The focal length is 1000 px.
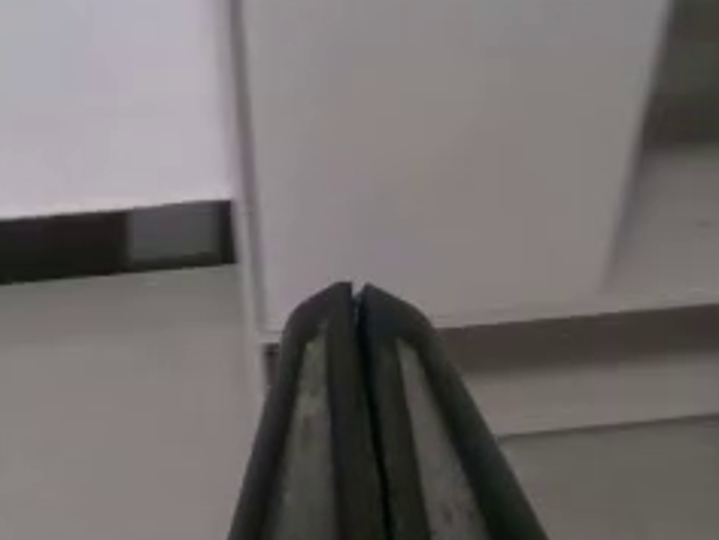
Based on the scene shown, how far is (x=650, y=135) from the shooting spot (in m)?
0.952

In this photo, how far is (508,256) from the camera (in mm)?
747

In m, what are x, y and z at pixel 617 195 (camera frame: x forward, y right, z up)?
(0.728, 0.178, 0.051)

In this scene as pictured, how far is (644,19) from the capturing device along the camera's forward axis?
25.32 inches

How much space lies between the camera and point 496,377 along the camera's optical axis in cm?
90.4

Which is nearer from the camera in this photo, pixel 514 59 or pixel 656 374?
pixel 514 59

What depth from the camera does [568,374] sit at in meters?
0.916

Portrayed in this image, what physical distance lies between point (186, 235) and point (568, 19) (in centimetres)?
50.6

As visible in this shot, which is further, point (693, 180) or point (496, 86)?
point (693, 180)

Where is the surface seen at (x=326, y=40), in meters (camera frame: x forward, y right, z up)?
(0.612, -0.023, 0.136)

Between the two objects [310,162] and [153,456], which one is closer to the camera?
[310,162]

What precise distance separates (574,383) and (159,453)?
378 mm

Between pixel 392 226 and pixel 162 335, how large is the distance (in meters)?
0.348

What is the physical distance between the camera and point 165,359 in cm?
93.9

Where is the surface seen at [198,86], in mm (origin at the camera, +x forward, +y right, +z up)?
(921, -152, 167)

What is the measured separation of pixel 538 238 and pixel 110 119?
0.431 meters

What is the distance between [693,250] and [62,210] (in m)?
0.587

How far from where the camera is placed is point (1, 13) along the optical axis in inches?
33.80

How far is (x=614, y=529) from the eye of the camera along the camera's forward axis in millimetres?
821

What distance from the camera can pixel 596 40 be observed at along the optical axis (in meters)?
0.649

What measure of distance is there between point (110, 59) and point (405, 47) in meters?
0.377
